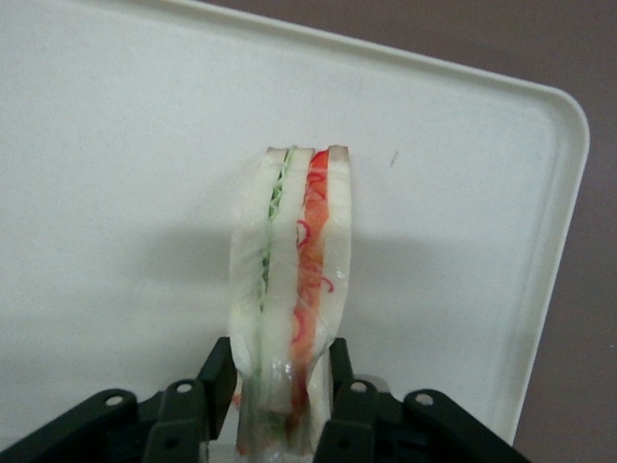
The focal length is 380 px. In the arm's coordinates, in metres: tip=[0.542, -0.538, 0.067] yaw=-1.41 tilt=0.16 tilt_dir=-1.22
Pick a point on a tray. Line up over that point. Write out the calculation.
Tray: at (463, 193)
Going straight down, the gripper lands at: (283, 356)
Error right in the image ≈ 0.115 m
Error up in the image ≈ 0.068 m
Image right, in the arm's axes = (cos(yaw), sin(yaw)) = (cos(-1.41), sin(-1.41)) = (0.160, -0.987)
Image up, in the arm's axes = (-sin(yaw), cos(yaw)) = (0.987, 0.160)
Move = error right × image right + error up × image up = 0.115 × (0.160, -0.987) + 0.068 × (0.987, 0.160) = (0.086, -0.103) m
New position = tip + move = (0.542, -0.538) + (0.086, -0.103) = (0.628, -0.641) m
Distance to move = √(0.086² + (-0.103)²) = 0.134 m
Lined up to begin with (within 0.02 m)? 0.134 ≥ 0.02, so no
